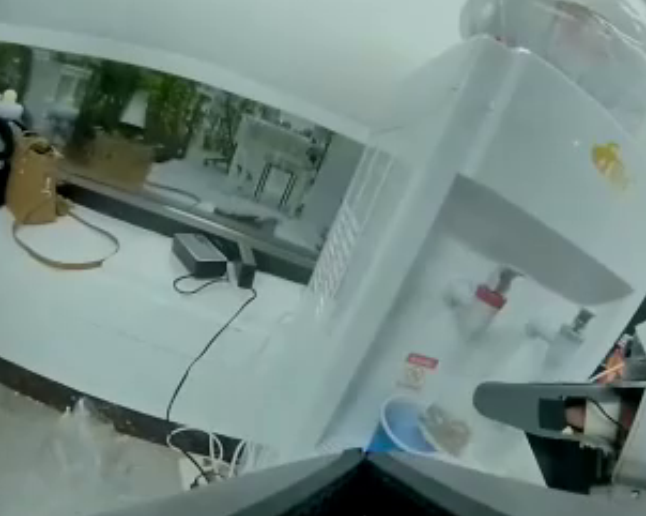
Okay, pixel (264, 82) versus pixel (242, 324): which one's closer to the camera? pixel (242, 324)
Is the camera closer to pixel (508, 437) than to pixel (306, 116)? yes
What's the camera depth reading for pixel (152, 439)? 64.7 cm
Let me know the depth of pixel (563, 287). 27.5 cm
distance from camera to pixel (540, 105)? 19.2 cm
